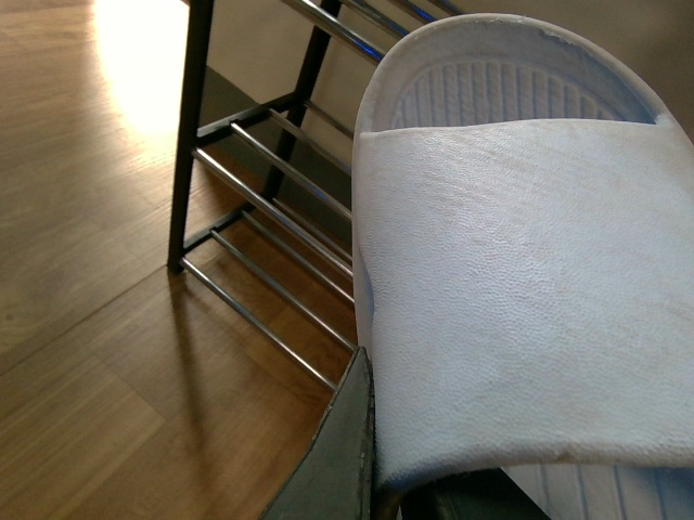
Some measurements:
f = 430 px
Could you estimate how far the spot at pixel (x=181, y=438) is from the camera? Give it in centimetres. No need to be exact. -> 50 centimetres
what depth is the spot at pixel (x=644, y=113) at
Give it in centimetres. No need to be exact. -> 13 centimetres
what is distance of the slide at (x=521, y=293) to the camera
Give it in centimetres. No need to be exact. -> 7 centimetres
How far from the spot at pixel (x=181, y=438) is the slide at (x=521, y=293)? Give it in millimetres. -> 526 millimetres
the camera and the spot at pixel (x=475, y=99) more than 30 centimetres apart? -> nope
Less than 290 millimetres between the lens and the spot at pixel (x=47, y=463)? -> nope
